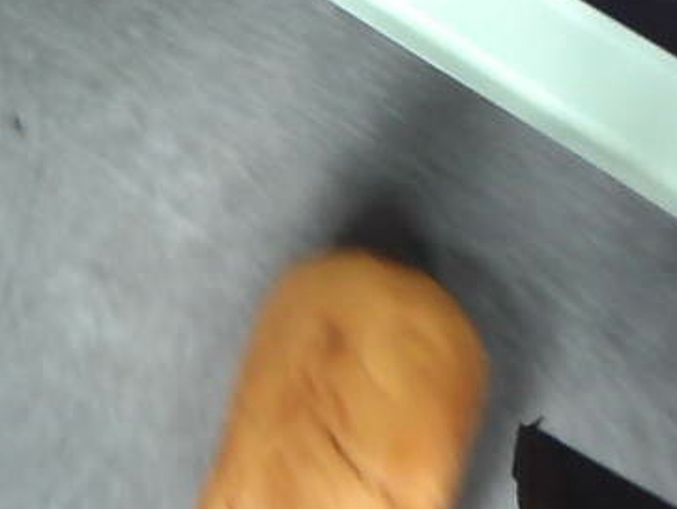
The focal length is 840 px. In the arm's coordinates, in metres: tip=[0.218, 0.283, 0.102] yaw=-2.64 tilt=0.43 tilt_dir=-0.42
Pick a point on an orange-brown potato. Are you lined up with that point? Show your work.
Orange-brown potato: at (330, 491)
Going straight down, the gripper lands at: (280, 405)
Offset right in the picture: about 0.010 m
Offset up in the picture: about -0.015 m
Picture right, in the arm's axes = (cos(yaw), sin(yaw)) = (cos(-2.64), sin(-2.64)) = (-0.877, -0.481)
Picture up, in the arm's axes = (-sin(yaw), cos(yaw)) = (0.481, -0.877)
Move = offset right * picture right + offset up * picture up = 0.010 * (-0.877, -0.481) + (-0.015) * (0.481, -0.877) = (-0.016, 0.008) m
Target = tip + move = (0.218, 0.283) + (-0.016, 0.008) = (0.202, 0.291) m
Distance to move = sqrt((-0.016)^2 + 0.008^2) = 0.018 m
Lined up (within 0.02 m)? 0.018 < 0.02, so yes
